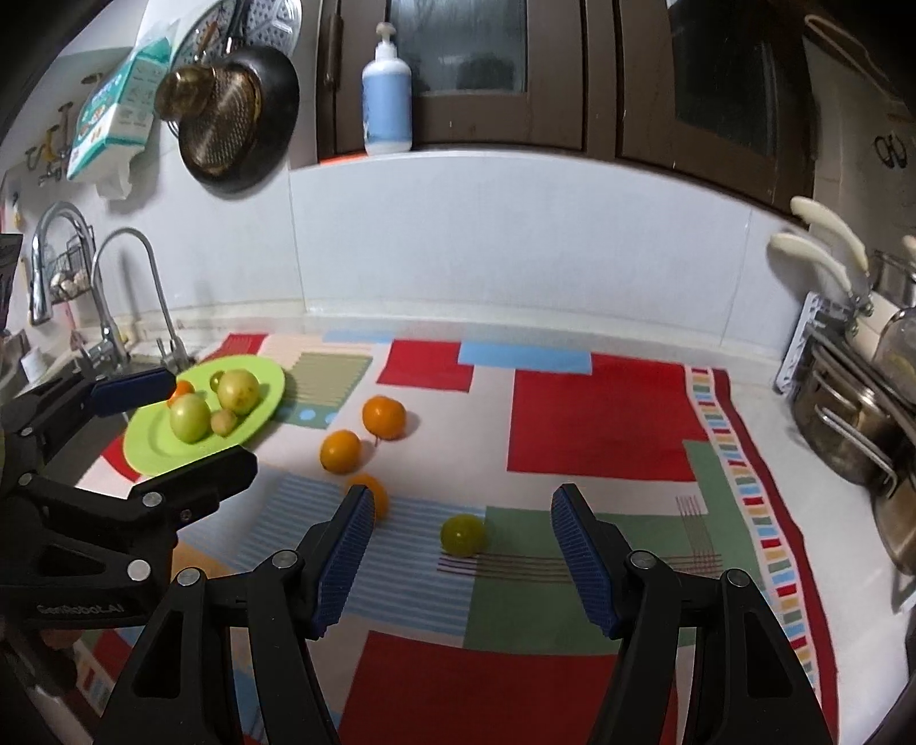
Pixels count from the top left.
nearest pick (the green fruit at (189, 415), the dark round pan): The green fruit.
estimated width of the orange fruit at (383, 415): 3.7 centimeters.
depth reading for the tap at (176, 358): 41.7 centimeters.
